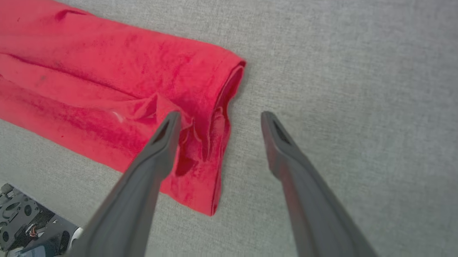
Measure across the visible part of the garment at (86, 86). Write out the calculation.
Physical size ≈ 12.5 cm
Edges: (69, 149), (106, 19)
Apparent size = sqrt((106 - 69)^2 + (149 - 19)^2) = 135 px
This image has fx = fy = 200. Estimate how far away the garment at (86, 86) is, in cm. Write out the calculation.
Depth = focal length * physical size / apparent size = 200 * 12.5 / 135 = 18.5 cm
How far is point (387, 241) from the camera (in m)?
0.126
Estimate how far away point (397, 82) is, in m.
0.131
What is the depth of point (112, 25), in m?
0.181
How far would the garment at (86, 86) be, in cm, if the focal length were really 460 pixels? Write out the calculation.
Depth = focal length * physical size / apparent size = 460 * 12.5 / 135 = 42.6 cm
